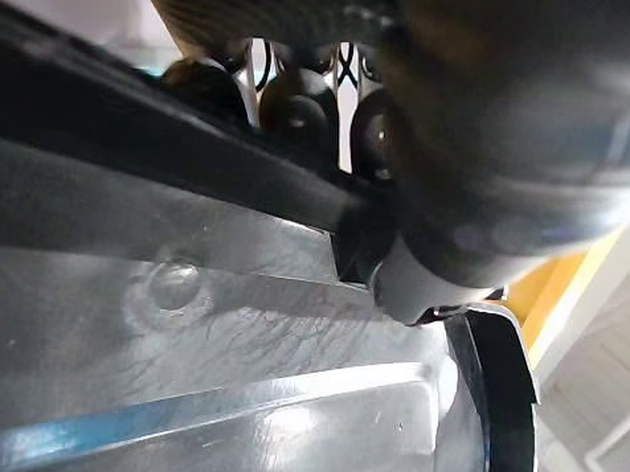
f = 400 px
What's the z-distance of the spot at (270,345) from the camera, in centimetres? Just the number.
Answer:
12.0
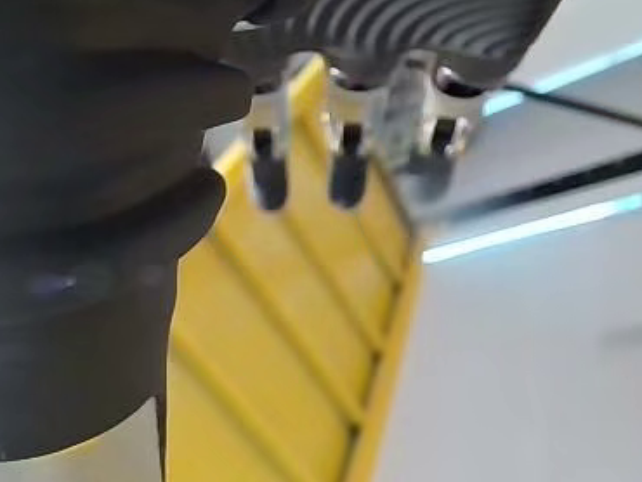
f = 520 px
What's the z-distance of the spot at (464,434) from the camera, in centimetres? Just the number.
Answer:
103.1
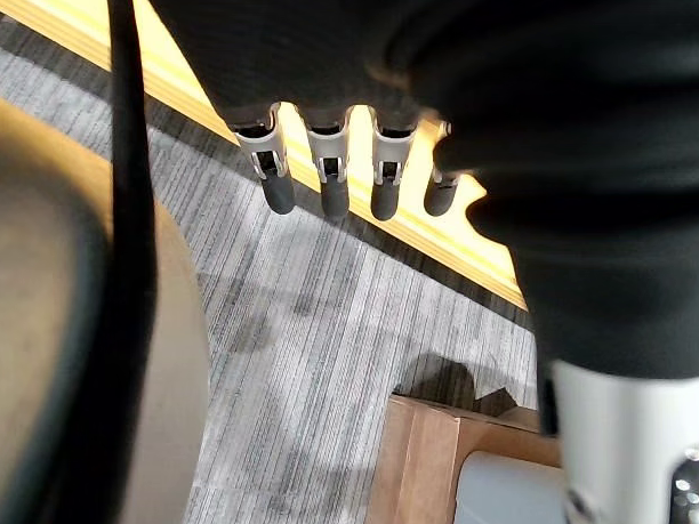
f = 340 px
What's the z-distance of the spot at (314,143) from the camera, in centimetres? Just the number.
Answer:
13.7
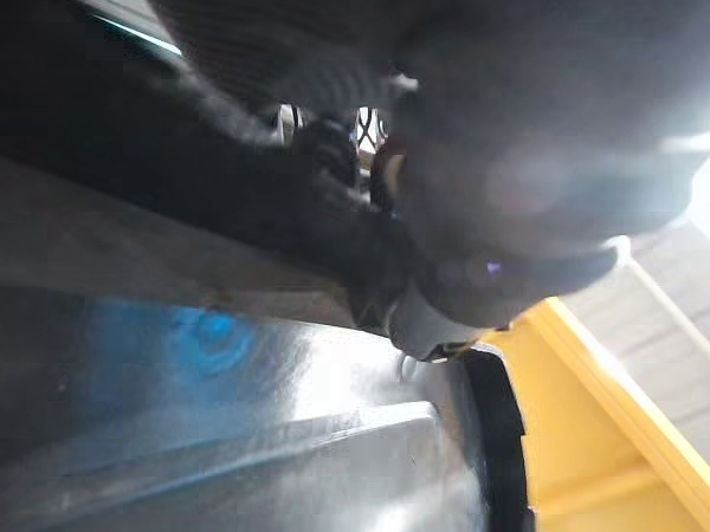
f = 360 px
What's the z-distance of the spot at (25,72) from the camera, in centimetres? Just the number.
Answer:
8.7
